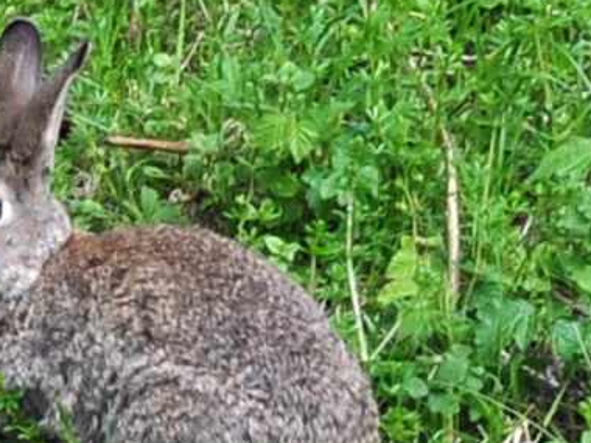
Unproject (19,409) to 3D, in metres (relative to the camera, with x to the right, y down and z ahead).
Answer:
(-0.69, 0.47, 6.51)

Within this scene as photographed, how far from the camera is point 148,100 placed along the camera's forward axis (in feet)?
24.2

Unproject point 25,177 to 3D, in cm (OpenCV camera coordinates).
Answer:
(-69, -11, 663)

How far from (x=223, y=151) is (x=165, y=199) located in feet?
0.78

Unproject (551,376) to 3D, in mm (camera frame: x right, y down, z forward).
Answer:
(661, 403, 6785)

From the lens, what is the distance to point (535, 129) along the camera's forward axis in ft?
23.8

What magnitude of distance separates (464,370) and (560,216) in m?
0.57

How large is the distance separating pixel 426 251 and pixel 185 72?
1062mm

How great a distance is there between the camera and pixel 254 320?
636cm

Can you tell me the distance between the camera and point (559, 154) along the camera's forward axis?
22.8ft

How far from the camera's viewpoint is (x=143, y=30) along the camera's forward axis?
25.0 feet

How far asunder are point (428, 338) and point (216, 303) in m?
0.64

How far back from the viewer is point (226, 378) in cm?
627

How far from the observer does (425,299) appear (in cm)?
668

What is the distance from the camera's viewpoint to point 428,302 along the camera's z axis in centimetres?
668

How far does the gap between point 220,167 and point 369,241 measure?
47 cm

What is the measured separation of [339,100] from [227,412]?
1302 millimetres

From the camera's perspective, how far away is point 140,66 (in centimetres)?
746
